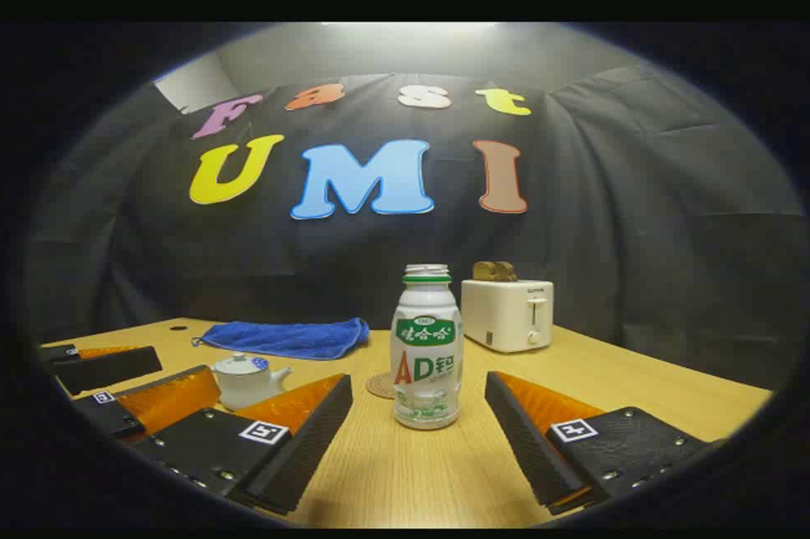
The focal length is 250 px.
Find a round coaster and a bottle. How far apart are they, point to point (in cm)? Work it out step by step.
Round coaster: at (380, 386), depth ≈ 31.1 cm
Bottle: at (424, 328), depth ≈ 20.3 cm
Difference in the image plane ≈ 11.5 cm
Depth difference = 31.1 − 20.3 = 10.8 cm
Total distance = √(difference in the image plane² + depth difference²) = √(11.5² + 10.8²) = 15.8 cm
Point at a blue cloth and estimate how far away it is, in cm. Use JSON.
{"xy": [299, 340], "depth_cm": 42.5}
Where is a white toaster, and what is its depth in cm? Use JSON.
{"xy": [506, 307], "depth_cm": 42.4}
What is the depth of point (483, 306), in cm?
48.0
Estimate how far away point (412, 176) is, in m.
0.580
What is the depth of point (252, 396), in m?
0.192
